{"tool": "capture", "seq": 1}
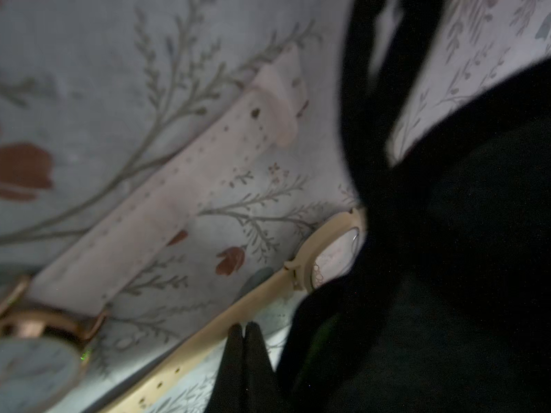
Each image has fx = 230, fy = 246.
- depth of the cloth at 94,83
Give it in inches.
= 1.4
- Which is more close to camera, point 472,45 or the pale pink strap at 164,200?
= pale pink strap at 164,200
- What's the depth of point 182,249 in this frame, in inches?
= 2.5
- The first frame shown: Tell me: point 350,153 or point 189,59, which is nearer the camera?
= point 189,59
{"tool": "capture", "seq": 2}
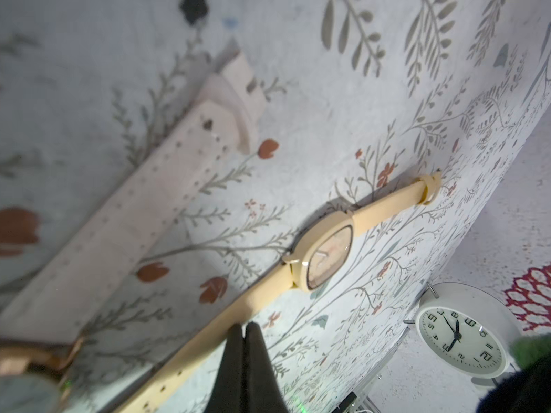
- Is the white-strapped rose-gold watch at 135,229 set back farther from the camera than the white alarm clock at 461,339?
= No.
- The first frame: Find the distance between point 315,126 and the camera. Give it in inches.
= 2.8
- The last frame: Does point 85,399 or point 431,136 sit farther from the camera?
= point 431,136
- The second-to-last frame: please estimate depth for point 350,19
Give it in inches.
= 2.4
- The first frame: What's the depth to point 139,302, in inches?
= 2.4
